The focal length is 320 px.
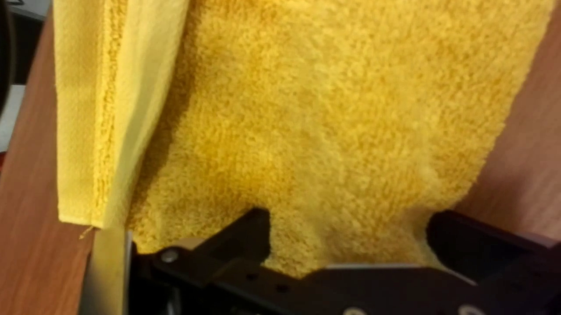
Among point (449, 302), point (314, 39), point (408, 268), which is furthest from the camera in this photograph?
point (314, 39)

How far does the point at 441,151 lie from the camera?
116 mm

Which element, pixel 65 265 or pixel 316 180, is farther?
pixel 65 265

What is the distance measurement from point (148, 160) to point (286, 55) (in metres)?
0.07

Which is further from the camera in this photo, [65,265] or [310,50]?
[65,265]

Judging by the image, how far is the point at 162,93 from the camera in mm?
120

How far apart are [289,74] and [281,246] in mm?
64

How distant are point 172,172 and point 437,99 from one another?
0.338ft

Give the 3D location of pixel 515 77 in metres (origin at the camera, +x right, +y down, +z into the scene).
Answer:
(0.080, -0.028, 0.111)

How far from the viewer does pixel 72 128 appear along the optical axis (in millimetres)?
128

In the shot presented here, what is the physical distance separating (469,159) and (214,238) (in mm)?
94

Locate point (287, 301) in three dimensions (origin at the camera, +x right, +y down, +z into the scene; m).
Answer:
(0.001, 0.034, 0.076)

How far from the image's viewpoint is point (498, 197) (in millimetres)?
121

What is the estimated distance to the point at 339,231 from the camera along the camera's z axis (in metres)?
0.12

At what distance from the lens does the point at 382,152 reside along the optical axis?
0.381 ft

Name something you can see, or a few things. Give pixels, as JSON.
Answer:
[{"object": "smooth folded band", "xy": [142, 96]}]

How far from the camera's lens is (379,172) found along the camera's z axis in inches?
4.56

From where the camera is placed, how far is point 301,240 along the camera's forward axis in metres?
0.10
